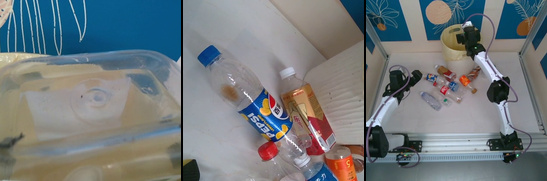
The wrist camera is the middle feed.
### how far the Pepsi bottle at pixel 255,106 from gripper fingers
[A] 0.162 m
[B] 0.328 m
[A] 0.162 m

### how far the gold-label bottle at pixel 308,117 from gripper fingers
[A] 0.146 m
[B] 0.374 m
[C] 0.234 m
[D] 0.092 m
[C] 0.234 m

### how far the orange bottle at pixel 344,169 from gripper fingers
[A] 0.328 m
[B] 0.165 m
[A] 0.328 m

